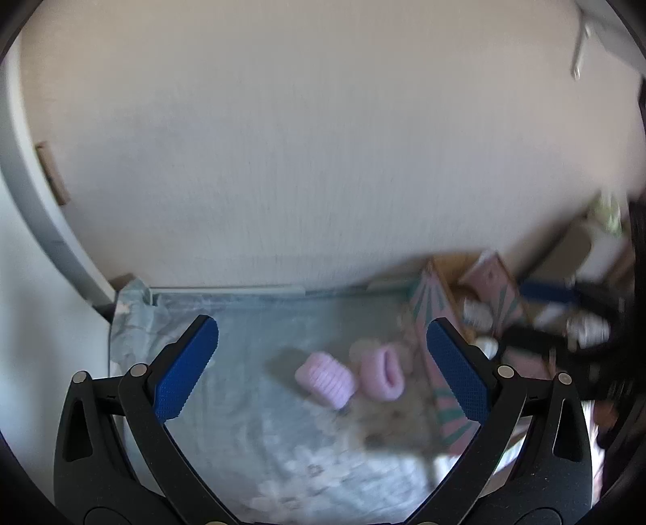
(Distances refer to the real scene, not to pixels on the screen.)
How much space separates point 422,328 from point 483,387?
37.9 cm

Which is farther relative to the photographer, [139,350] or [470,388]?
[139,350]

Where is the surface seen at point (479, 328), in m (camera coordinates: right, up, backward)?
(0.297, -0.132, -0.393)

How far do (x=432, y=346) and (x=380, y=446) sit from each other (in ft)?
0.99

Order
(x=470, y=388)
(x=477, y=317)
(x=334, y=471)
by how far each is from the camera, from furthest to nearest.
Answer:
(x=477, y=317) > (x=334, y=471) > (x=470, y=388)

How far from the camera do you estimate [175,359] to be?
0.240ft

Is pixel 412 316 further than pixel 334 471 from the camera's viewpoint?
Yes

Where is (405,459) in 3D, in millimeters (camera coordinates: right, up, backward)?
(122, -304, -269)

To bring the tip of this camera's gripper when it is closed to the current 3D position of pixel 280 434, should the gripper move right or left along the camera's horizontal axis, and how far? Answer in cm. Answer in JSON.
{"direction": "left", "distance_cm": 6.2}

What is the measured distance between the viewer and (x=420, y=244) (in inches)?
14.60

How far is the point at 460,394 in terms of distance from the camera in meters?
0.07

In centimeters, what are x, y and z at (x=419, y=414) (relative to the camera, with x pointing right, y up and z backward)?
(15.3, -25.0, -32.0)

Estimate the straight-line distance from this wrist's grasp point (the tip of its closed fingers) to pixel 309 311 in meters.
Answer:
0.29

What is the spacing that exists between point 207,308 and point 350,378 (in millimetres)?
255

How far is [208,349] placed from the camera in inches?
3.86

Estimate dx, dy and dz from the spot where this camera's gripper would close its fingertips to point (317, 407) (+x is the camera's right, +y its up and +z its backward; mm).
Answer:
(-10, -182, -185)

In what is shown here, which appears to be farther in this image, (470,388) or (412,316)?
(412,316)

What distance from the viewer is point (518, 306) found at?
1.171ft

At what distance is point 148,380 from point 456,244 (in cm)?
43.4

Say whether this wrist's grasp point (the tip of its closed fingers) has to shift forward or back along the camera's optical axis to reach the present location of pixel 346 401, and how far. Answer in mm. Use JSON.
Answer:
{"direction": "forward", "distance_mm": 178}

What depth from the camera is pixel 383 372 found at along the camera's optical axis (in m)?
0.32

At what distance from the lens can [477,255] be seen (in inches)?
16.05

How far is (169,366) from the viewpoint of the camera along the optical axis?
6.9 centimetres

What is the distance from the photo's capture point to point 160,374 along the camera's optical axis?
6.4 centimetres

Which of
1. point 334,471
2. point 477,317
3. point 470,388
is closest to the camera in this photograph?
point 470,388

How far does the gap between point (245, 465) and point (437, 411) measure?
0.31 m

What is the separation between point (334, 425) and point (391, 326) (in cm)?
20.3
